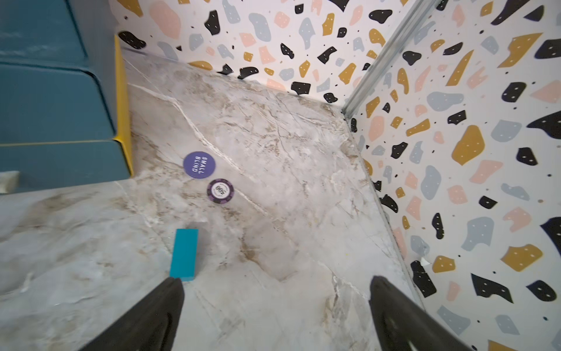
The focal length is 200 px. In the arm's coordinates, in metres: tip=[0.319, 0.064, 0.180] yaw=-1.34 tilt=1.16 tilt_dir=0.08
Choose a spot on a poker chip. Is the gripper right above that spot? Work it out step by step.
Poker chip: pixel (221, 188)
Where the gripper would land: (227, 317)
Error right in the image ≈ -0.036 m
Error up in the image ≈ 0.153 m
Image right, in the arm's axes = (cos(yaw), sin(yaw)) = (cos(-1.34), sin(-1.34)) = (0.229, -0.973)
Image up, in the arm's axes = (-sin(yaw), cos(yaw)) = (0.973, 0.229)
Move = error right · image right + error up · image up = -0.036 · (0.229, -0.973) + 0.153 · (0.973, 0.229) = (0.141, 0.070) m
Target = tip + move = (0.319, 0.064) + (0.141, 0.070) = (0.460, 0.134) m
Distance to move = √(0.141² + 0.070²) = 0.157 m
Lined up (within 0.02 m)? 0.157 ≥ 0.02, so no
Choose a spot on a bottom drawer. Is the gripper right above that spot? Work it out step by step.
Bottom drawer: pixel (51, 166)
Where the gripper would land: (227, 317)
Error right in the image ≈ -0.204 m
Error up in the image ≈ 0.110 m
Image right, in the arm's axes = (cos(yaw), sin(yaw)) = (cos(-1.34), sin(-1.34)) = (0.229, -0.973)
Image up, in the arm's axes = (-sin(yaw), cos(yaw)) = (0.973, 0.229)
Move = error right · image right + error up · image up = -0.204 · (0.229, -0.973) + 0.110 · (0.973, 0.229) = (0.060, 0.224) m
Target = tip + move = (0.319, 0.064) + (0.060, 0.224) = (0.379, 0.288) m
Distance to move = √(0.060² + 0.224²) = 0.232 m
Lined up (within 0.02 m)? 0.232 ≥ 0.02, so no
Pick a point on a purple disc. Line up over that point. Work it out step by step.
Purple disc: pixel (199, 165)
Where the gripper would land: (227, 317)
Error right in the image ≈ -0.075 m
Error up in the image ≈ 0.185 m
Image right, in the arm's axes = (cos(yaw), sin(yaw)) = (cos(-1.34), sin(-1.34)) = (0.229, -0.973)
Image up, in the arm's axes = (-sin(yaw), cos(yaw)) = (0.973, 0.229)
Move = error right · image right + error up · image up = -0.075 · (0.229, -0.973) + 0.185 · (0.973, 0.229) = (0.163, 0.115) m
Target = tip + move = (0.319, 0.064) + (0.163, 0.115) = (0.482, 0.179) m
Distance to move = √(0.163² + 0.115²) = 0.199 m
Already lined up (within 0.02 m)? 0.199 ≥ 0.02, so no
